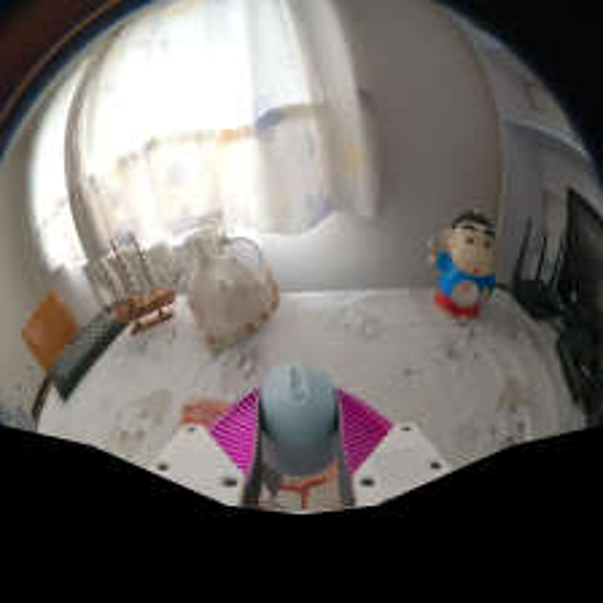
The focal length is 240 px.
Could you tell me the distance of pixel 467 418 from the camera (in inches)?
9.90

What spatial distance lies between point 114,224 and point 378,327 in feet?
3.13

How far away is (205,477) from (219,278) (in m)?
0.35

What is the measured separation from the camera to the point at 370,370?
1.183ft

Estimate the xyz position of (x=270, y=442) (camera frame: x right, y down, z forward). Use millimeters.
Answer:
(-18, 80, 114)

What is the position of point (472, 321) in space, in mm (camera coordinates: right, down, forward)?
(364, 45, 404)

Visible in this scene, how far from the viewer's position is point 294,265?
777 millimetres

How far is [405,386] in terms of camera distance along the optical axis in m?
0.33

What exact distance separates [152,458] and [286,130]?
2.198 feet

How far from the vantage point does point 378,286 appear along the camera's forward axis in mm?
781

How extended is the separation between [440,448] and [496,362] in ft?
0.70

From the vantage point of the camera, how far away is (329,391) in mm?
127

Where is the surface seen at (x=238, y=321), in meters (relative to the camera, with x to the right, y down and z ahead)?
(-0.117, 0.039, 0.421)

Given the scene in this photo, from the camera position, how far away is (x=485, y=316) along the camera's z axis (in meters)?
0.41

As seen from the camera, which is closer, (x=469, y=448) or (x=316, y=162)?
(x=469, y=448)

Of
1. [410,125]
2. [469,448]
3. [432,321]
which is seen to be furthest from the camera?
[410,125]

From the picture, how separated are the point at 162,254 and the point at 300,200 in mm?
480

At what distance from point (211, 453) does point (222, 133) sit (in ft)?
2.08

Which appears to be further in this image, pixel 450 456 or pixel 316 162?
pixel 316 162

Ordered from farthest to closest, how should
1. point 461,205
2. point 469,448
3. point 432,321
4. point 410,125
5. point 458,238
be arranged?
point 461,205 > point 410,125 > point 432,321 > point 458,238 > point 469,448

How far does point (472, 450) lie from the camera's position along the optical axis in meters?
0.21

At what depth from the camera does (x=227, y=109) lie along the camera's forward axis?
418 mm
